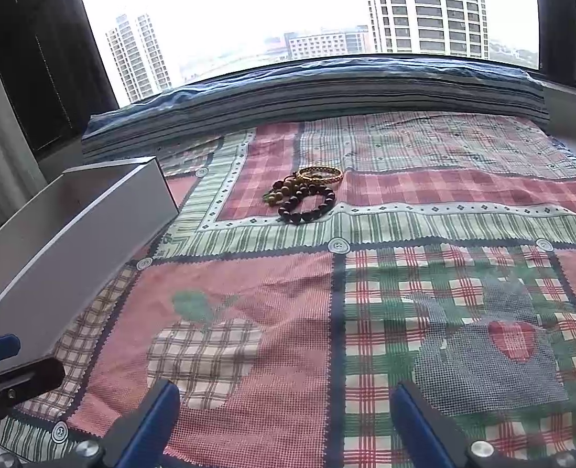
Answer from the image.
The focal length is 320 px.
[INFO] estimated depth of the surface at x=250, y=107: 69 centimetres
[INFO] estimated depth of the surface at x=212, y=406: 22 centimetres
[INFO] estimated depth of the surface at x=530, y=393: 17 centimetres
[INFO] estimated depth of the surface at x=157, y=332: 29 centimetres
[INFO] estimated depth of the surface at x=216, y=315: 30 centimetres
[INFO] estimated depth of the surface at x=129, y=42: 76 centimetres
